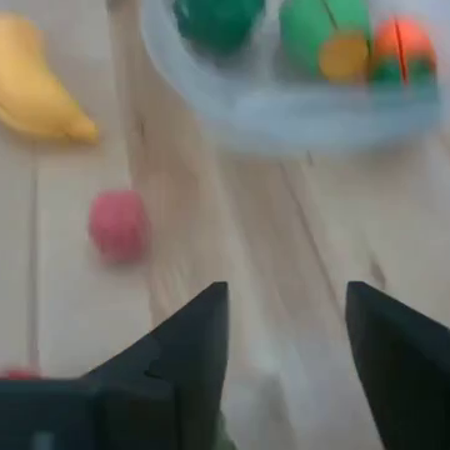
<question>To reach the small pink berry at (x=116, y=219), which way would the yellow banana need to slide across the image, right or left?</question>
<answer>Right</answer>
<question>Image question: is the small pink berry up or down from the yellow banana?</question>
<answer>Down</answer>
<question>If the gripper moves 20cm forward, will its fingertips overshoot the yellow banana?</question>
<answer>Yes</answer>
